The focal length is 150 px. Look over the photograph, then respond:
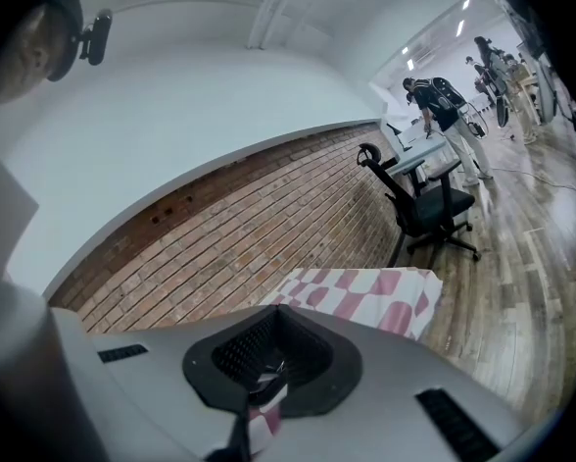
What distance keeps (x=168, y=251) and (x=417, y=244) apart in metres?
1.975

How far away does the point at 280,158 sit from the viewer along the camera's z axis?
92.8 cm

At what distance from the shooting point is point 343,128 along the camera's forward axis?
4.674ft

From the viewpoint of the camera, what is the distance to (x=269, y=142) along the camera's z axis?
0.795m

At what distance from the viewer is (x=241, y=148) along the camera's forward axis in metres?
0.666

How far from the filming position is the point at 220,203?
2.303 ft

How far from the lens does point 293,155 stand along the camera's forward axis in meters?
0.982

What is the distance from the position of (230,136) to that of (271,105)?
0.453 meters

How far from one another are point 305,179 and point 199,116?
29.24 inches

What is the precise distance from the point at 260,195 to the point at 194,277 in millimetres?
534

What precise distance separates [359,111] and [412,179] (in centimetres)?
114.2

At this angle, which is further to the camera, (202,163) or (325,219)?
(325,219)

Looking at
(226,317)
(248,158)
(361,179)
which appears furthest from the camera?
(361,179)

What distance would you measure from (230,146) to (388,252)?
1529 millimetres

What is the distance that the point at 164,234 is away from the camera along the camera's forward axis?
0.553 meters

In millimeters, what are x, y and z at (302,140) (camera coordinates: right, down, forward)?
(115, -709, 1064)

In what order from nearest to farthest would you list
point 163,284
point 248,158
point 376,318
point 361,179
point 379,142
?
point 376,318 → point 163,284 → point 248,158 → point 361,179 → point 379,142

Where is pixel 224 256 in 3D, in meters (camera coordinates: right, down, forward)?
(-0.298, 0.120, 0.658)

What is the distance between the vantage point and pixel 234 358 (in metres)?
0.062

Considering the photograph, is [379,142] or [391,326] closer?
[391,326]

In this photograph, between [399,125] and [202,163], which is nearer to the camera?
[202,163]

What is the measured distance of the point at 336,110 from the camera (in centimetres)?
120.8

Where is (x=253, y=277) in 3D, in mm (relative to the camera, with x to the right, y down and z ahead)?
(-170, 226, 695)
